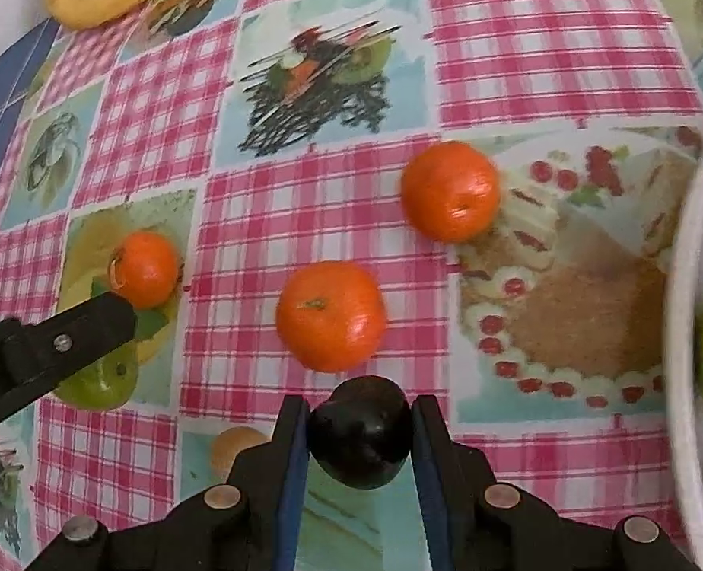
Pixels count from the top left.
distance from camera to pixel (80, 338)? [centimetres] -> It's roughly 12.3 cm from the lens.
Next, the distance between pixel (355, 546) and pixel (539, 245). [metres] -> Roughly 0.131 m in a straight line.
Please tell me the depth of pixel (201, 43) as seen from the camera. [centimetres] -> I'd say 27.0 cm.
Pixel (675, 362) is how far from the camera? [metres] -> Somewhere near 0.107 m.
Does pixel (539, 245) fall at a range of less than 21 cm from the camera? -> Yes
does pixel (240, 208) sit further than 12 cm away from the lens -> Yes
